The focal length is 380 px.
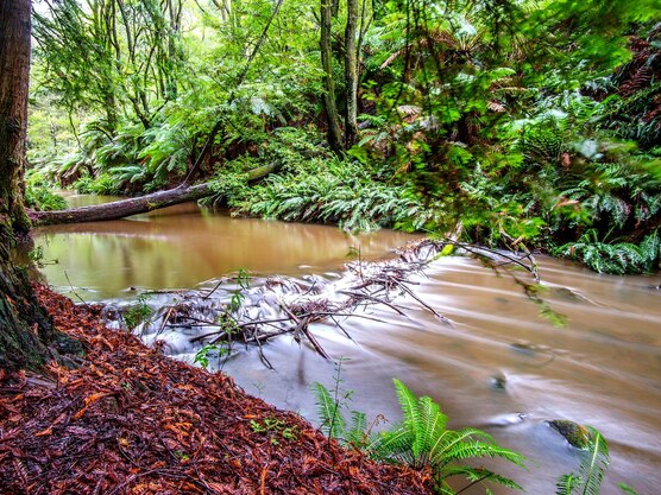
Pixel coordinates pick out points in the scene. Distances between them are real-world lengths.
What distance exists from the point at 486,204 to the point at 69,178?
22138 mm

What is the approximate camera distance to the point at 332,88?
10783mm

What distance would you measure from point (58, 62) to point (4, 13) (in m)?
1.15

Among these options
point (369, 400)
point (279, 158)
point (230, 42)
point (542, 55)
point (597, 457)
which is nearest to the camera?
point (542, 55)

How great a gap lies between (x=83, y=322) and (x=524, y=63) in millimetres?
2681

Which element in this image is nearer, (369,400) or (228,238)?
(369,400)

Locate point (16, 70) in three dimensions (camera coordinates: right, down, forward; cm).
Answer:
(-422, -238, 486)

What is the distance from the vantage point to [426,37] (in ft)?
3.83

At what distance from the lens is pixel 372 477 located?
5.02 feet

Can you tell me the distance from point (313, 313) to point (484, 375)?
1.53 m

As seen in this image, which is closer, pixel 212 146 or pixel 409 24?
pixel 409 24

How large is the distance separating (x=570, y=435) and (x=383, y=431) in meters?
1.10

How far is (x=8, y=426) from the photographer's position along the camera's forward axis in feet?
3.71

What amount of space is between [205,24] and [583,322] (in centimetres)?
1158

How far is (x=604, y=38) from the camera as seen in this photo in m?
0.95

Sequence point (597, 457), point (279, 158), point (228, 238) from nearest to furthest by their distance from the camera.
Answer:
point (597, 457)
point (228, 238)
point (279, 158)

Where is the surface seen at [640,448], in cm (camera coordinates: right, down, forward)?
(177, 115, 222)

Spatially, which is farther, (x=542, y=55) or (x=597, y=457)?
(x=597, y=457)

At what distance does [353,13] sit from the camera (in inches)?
370

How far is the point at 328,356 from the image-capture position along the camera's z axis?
3101 millimetres

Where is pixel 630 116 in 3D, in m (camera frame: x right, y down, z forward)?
(5.15, -2.25, 6.66)

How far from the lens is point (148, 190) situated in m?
13.7

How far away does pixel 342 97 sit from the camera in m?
13.0
